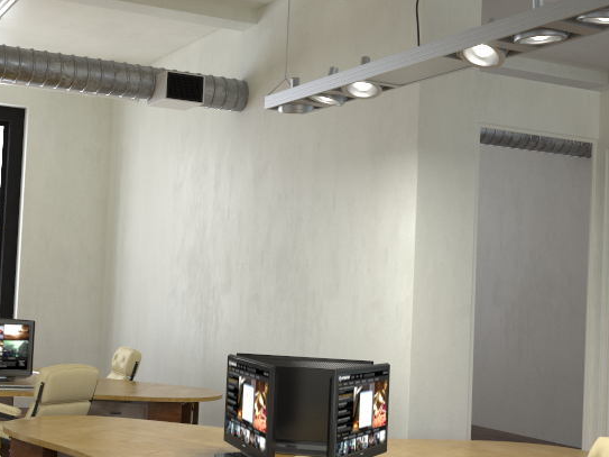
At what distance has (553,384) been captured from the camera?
12.6m

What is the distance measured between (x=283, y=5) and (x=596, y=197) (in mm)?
3321

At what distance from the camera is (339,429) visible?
506 centimetres

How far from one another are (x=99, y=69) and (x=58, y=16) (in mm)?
1501

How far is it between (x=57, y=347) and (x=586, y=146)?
7.10 metres

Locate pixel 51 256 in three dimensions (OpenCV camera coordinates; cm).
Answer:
(-337, 37, 1296)

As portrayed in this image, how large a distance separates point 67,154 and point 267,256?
16.1 ft

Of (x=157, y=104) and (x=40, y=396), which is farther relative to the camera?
(x=157, y=104)

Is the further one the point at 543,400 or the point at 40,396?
the point at 543,400

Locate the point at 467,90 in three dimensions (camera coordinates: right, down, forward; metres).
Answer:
(1.21, -1.04, 7.69)

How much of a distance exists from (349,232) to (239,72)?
274 cm

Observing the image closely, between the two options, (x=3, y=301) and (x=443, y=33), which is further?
(x=3, y=301)

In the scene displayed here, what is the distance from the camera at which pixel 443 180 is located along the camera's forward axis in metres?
7.55

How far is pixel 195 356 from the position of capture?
10551mm

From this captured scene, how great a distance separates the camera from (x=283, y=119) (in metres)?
9.25

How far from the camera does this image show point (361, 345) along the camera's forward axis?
7.88 metres

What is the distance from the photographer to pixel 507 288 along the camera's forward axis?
528 inches

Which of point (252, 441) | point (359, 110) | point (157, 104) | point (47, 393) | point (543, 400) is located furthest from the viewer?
point (543, 400)

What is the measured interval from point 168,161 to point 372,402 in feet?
21.8

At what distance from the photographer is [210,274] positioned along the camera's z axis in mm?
10379

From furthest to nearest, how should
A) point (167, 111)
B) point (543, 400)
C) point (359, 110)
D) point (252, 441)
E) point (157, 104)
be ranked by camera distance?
1. point (543, 400)
2. point (167, 111)
3. point (157, 104)
4. point (359, 110)
5. point (252, 441)

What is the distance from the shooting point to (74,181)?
13.2 meters

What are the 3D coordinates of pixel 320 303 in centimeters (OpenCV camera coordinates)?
(12, 64, 846)
